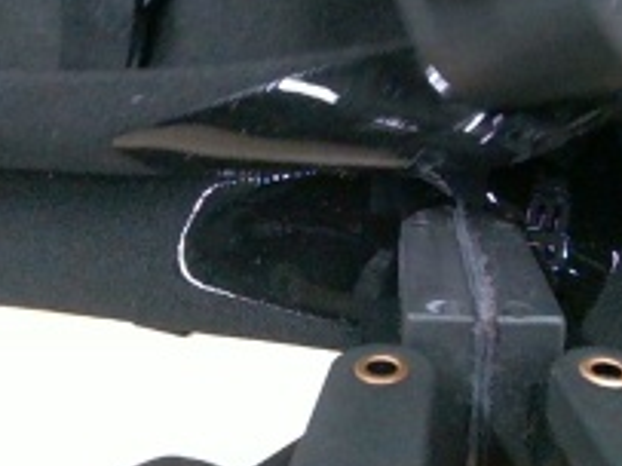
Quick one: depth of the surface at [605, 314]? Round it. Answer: Approx. 0.11 m
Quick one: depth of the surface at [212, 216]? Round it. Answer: Approx. 0.13 m
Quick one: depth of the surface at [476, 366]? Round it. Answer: Approx. 0.08 m
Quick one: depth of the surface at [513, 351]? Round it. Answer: Approx. 0.07 m
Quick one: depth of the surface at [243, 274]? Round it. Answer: Approx. 0.12 m
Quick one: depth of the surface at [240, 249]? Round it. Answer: Approx. 0.13 m
